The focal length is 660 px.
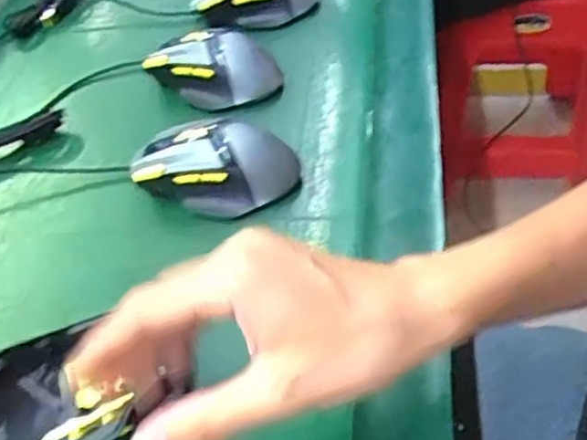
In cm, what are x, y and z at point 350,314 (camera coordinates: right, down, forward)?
(2.3, 3.7, 26.1)

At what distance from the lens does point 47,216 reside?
48.7cm

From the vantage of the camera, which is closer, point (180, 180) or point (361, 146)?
point (180, 180)

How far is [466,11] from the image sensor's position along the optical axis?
3.429 feet

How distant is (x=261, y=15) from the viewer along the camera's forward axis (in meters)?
0.607

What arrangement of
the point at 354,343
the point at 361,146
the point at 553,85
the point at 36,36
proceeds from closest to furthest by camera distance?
the point at 354,343, the point at 361,146, the point at 36,36, the point at 553,85

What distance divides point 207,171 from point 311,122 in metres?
0.113

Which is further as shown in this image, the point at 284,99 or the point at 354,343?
the point at 284,99

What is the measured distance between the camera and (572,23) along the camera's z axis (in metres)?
1.058

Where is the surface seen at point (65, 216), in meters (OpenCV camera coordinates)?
(-0.164, -0.003, 0.484)

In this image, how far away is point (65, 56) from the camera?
0.655 m

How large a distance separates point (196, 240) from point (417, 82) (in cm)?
21.9

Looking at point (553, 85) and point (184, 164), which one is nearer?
point (184, 164)

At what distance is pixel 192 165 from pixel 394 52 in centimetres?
21.4

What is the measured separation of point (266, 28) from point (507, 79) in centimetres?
117.2

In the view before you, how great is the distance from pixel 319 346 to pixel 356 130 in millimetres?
279

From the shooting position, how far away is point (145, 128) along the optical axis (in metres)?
0.544

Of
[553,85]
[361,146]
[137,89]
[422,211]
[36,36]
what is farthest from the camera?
[553,85]

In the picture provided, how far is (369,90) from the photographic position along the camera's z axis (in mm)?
530

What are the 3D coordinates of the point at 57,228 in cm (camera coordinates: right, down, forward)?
(-16.7, 0.6, 47.4)

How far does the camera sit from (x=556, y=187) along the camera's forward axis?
149.0 centimetres

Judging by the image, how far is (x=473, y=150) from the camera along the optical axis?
4.550 ft

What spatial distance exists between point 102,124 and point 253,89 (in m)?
0.130
